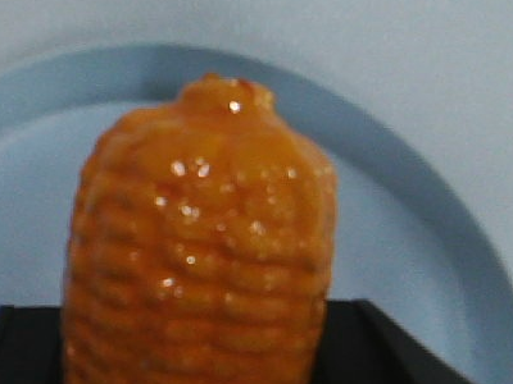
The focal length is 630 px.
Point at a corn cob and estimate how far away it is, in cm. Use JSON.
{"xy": [199, 250], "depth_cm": 8.4}
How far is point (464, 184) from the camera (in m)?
0.17
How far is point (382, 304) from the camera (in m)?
0.17
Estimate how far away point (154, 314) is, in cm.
8.5
